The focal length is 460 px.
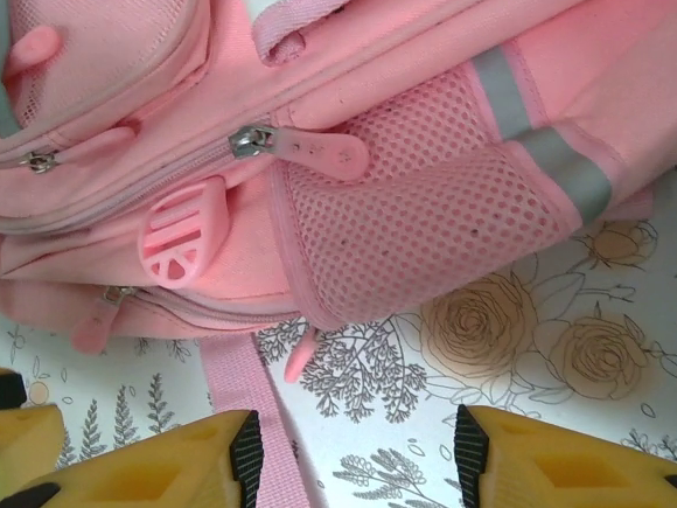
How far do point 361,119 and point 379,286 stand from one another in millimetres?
55

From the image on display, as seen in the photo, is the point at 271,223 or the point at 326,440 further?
the point at 326,440

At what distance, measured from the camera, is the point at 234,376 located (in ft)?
0.62

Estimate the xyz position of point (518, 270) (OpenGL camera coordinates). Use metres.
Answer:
(0.064, -0.006, -0.159)

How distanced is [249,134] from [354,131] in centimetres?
3.4

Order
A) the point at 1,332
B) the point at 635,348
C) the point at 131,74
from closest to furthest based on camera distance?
the point at 635,348
the point at 131,74
the point at 1,332

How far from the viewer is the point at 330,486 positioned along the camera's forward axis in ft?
0.56

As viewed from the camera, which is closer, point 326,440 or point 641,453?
point 641,453

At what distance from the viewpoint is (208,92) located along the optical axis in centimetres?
16.4

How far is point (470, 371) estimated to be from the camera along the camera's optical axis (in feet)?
0.52

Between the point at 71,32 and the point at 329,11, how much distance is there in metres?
0.12

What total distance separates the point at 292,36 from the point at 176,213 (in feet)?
0.23

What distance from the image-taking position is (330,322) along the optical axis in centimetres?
14.2

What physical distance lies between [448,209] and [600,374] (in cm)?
7.7

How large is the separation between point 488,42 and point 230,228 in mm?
101

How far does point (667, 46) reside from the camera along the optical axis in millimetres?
116

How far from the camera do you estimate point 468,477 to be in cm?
8.5

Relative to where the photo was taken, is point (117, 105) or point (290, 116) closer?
point (290, 116)

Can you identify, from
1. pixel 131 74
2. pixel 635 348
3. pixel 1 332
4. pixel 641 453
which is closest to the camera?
pixel 641 453

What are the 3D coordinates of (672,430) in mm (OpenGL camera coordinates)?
(103, -54, -135)

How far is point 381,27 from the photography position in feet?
0.44

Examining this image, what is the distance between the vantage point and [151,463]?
0.07 m

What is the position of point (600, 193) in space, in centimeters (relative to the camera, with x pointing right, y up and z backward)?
(6.8, 1.6, -11.6)
